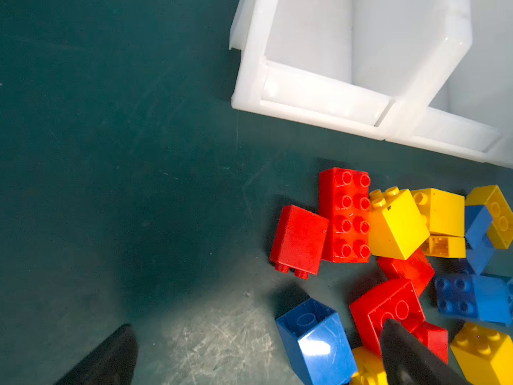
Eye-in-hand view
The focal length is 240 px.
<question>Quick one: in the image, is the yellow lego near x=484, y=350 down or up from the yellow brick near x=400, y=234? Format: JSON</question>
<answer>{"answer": "down"}</answer>
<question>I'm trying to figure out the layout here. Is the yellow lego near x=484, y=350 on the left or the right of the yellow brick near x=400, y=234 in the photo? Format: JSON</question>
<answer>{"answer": "right"}</answer>
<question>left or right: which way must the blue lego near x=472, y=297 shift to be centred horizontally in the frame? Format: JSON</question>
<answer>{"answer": "left"}</answer>
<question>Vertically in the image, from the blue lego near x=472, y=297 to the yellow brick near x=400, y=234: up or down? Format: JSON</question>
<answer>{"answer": "up"}</answer>
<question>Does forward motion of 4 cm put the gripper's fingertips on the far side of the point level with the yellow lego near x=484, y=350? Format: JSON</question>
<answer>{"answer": false}</answer>
